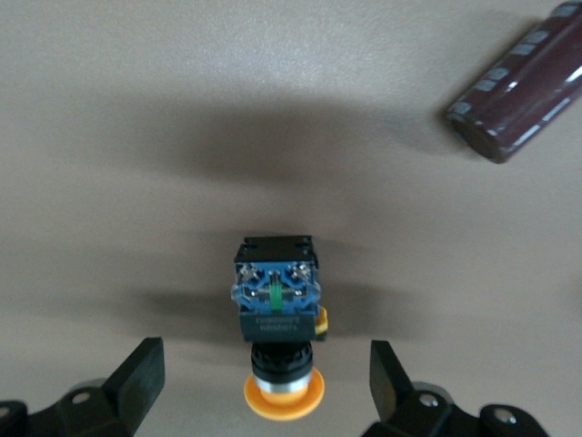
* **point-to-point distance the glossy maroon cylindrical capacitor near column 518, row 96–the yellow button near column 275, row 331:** 0.129 m.
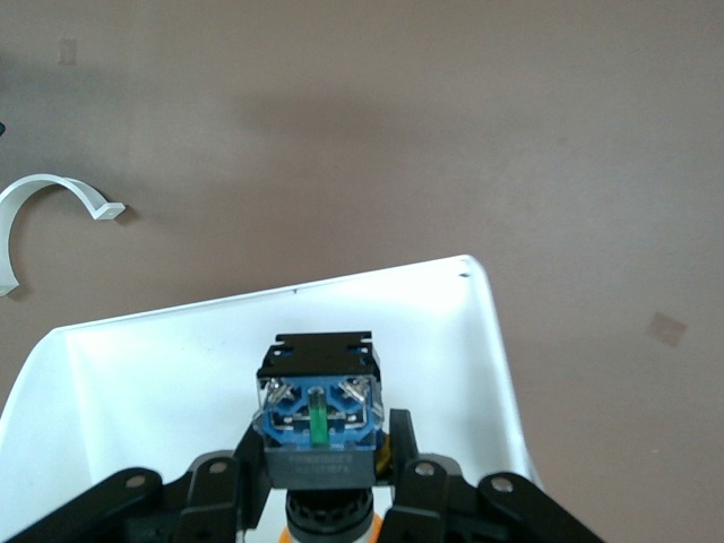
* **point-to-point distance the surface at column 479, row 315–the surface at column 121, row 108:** 0.477 m.
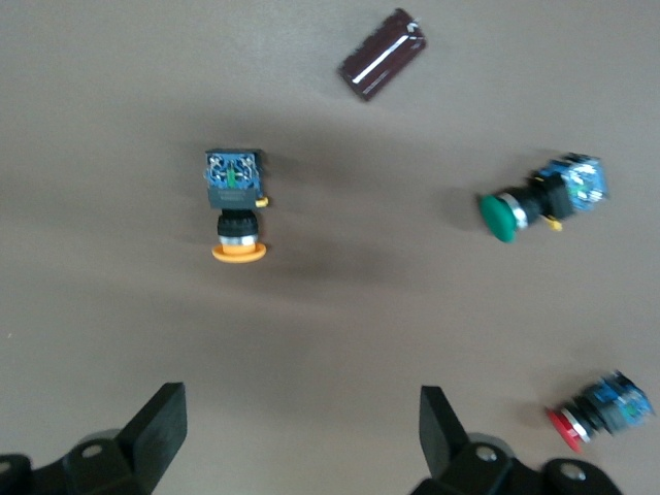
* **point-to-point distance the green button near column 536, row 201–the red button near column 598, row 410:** 0.214 m.
